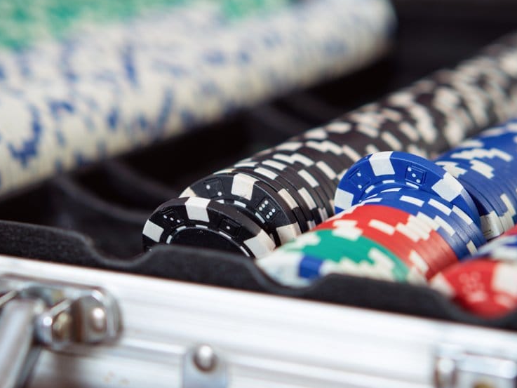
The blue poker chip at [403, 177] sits 0.36 metres from the camera.
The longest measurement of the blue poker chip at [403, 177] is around 0.04 metres.
